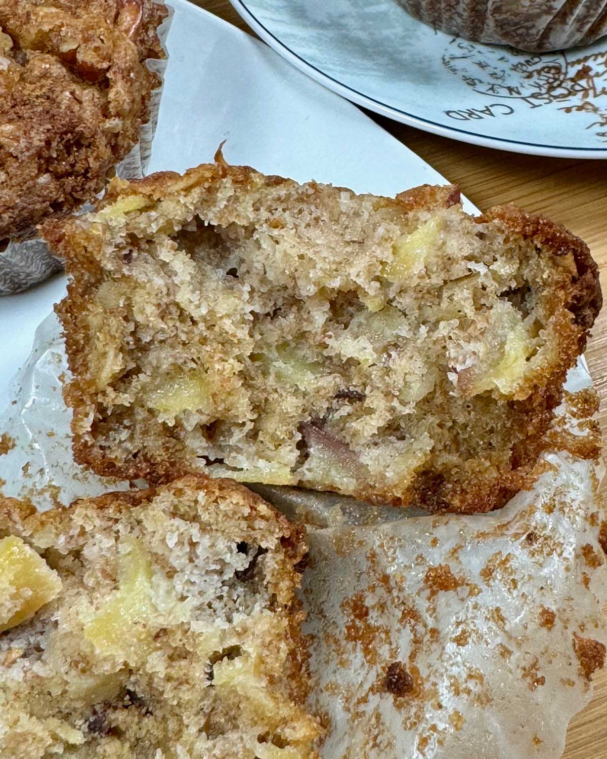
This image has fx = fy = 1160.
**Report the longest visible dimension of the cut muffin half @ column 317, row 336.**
approx. 67 mm

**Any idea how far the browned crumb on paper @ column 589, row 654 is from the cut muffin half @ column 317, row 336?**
approx. 54 mm

